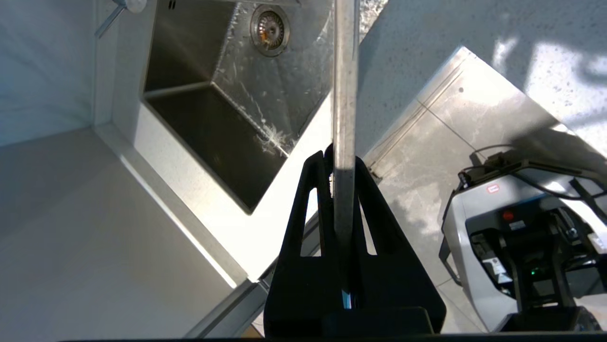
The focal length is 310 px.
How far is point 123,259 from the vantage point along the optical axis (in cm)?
68.0

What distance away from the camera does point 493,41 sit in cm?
32.3

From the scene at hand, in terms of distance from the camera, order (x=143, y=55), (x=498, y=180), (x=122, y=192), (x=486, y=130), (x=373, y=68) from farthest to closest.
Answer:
(x=486, y=130) → (x=498, y=180) → (x=122, y=192) → (x=143, y=55) → (x=373, y=68)

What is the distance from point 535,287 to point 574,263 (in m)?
0.221

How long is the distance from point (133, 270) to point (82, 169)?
1.001ft

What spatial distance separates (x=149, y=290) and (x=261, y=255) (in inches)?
9.95

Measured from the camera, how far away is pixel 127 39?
69.2 cm

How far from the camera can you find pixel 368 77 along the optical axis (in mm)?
413

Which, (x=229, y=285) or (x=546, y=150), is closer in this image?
(x=229, y=285)

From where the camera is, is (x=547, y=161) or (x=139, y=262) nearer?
(x=139, y=262)

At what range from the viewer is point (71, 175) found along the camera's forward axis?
74.2cm

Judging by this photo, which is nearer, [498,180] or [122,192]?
[122,192]

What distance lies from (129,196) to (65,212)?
0.446 ft

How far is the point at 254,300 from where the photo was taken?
2.474 feet

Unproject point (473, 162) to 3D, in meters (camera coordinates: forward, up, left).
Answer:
(1.161, 0.044, -0.643)

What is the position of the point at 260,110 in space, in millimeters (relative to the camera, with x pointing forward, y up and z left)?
(839, 174, 124)

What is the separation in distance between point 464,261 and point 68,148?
1.265 metres

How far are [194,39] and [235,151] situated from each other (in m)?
0.288

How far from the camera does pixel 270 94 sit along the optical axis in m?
0.801

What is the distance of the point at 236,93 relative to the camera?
0.864 meters

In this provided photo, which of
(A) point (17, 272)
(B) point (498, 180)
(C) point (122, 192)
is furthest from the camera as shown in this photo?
(B) point (498, 180)

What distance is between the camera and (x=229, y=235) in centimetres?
75.2

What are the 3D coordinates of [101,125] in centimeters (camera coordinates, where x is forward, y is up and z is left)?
(85.3, 13.6, 57.8)
